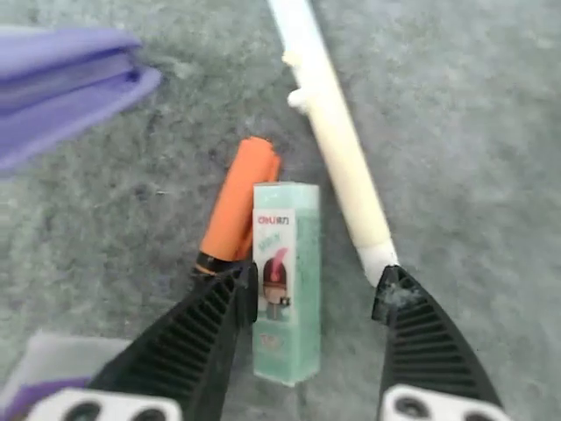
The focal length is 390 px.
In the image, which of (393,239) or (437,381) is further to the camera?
(393,239)

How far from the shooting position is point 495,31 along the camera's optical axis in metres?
0.135

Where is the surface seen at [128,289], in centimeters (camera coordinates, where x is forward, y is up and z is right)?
(13.9, -2.8, -5.7)

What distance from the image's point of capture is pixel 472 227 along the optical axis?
13.2 cm

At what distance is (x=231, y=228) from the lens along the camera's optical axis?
0.416ft

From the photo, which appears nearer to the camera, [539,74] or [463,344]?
[463,344]

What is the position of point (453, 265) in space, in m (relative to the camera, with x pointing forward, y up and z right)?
(0.132, -0.018, 0.055)

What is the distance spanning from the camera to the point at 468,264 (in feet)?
0.433

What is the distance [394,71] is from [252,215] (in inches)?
2.73

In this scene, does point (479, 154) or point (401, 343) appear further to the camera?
point (479, 154)

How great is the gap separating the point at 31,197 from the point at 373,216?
0.397 ft

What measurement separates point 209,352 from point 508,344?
0.322 feet

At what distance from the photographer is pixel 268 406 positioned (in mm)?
134

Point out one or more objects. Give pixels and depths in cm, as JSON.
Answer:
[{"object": "white pen", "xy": [338, 149], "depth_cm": 12.8}, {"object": "orange pen", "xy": [237, 210], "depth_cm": 12.7}, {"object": "green eraser", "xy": [285, 281], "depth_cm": 12.2}]

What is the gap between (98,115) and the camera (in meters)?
0.137

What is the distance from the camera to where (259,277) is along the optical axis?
0.412 feet

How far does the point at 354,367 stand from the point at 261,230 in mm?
56

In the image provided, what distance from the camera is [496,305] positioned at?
0.429 ft
